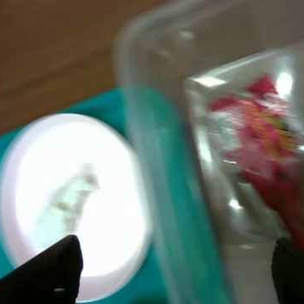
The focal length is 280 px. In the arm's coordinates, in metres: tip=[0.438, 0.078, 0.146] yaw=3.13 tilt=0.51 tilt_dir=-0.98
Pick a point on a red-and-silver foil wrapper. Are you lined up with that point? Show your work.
Red-and-silver foil wrapper: pixel (271, 152)
Going straight down, the gripper lands at: (230, 189)
Error right in the image ≈ 0.035 m
Error up in the image ≈ 0.032 m
Image right, in the arm's axes = (cos(yaw), sin(yaw)) = (cos(3.13), sin(3.13)) = (-1.000, 0.012)
Image up, in the arm's axes = (-sin(yaw), cos(yaw)) = (-0.012, -1.000)
Move = error right × image right + error up × image up = 0.035 × (-1.000, 0.012) + 0.032 × (-0.012, -1.000) = (-0.035, -0.032) m
Goal = tip + move = (0.438, 0.078) + (-0.035, -0.032) = (0.403, 0.046) m
Length of the move = √((-0.035)² + (-0.032)²) = 0.047 m
Lined up (within 0.02 m)? 0.047 ≥ 0.02, so no
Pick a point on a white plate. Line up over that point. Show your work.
White plate: pixel (115, 215)
Going straight down, the gripper lands at: (230, 189)
Error right in the image ≈ -0.111 m
Error up in the image ≈ -0.031 m
Image right, in the arm's axes = (cos(yaw), sin(yaw)) = (cos(3.13), sin(3.13)) = (-1.000, 0.012)
Image up, in the arm's axes = (-sin(yaw), cos(yaw)) = (-0.012, -1.000)
Move = error right × image right + error up × image up = -0.111 × (-1.000, 0.012) + (-0.031) × (-0.012, -1.000) = (0.111, 0.030) m
Goal = tip + move = (0.438, 0.078) + (0.111, 0.030) = (0.549, 0.108) m
Length of the move = √(0.111² + 0.030²) = 0.115 m
Lined up to begin with (within 0.02 m)? 0.115 ≥ 0.02, so no
